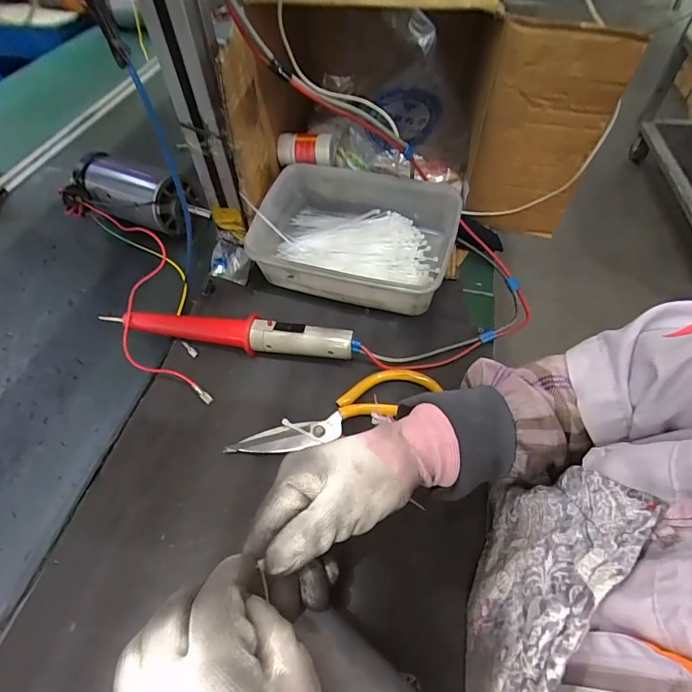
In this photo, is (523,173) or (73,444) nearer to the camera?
(73,444)

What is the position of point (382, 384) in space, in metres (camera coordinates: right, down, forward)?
(0.037, 0.039, 0.414)

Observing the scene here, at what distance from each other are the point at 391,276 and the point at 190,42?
0.28 m

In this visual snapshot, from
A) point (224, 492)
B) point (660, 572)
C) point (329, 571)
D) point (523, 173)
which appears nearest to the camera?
point (660, 572)

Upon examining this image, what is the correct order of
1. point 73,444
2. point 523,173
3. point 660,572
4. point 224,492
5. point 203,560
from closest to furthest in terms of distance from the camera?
point 660,572 → point 203,560 → point 224,492 → point 73,444 → point 523,173

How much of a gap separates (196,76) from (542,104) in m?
0.34

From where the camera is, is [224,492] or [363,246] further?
[363,246]

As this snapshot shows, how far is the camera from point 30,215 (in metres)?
0.62

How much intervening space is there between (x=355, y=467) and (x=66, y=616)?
26.2 cm

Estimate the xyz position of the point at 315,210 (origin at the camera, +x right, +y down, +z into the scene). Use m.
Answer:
(-0.042, -0.185, 0.559)

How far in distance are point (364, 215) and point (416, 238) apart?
0.248 feet

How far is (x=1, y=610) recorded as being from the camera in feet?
1.04

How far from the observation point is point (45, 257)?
0.56 meters

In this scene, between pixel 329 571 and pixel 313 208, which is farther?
pixel 313 208

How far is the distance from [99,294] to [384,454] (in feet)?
1.48

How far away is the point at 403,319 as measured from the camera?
1.534 feet

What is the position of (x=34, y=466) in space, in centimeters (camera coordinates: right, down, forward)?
(-29.4, 11.4, 38.6)

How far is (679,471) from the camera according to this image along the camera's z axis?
19.7cm

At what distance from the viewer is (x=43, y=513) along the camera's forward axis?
0.36 meters

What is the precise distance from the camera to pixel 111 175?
56.4 cm

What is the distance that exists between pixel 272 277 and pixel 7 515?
33.6 centimetres

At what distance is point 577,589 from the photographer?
0.616 ft

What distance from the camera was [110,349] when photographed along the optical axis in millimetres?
464
